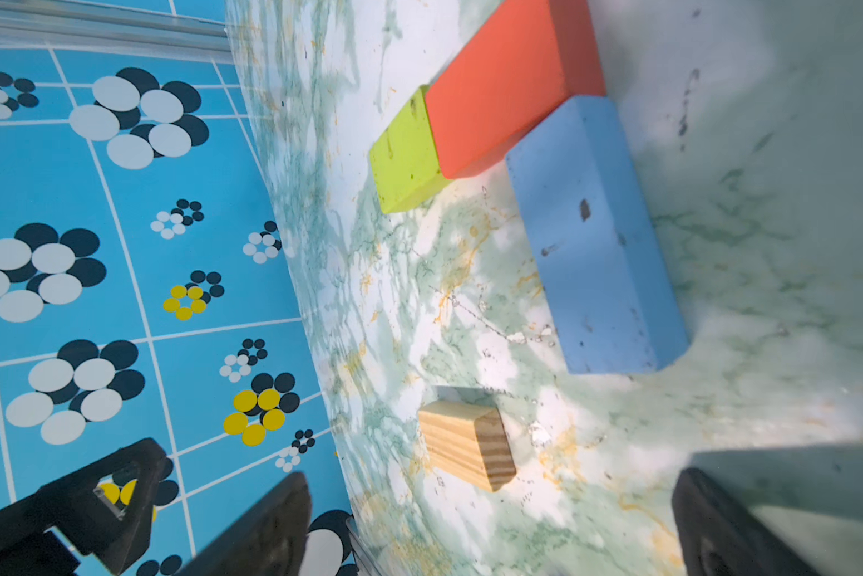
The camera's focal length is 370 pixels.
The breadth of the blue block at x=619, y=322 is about 3.0 cm.
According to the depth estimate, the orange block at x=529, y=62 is 9.2 cm from the camera.
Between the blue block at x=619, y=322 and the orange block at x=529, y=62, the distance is 6.3 cm.
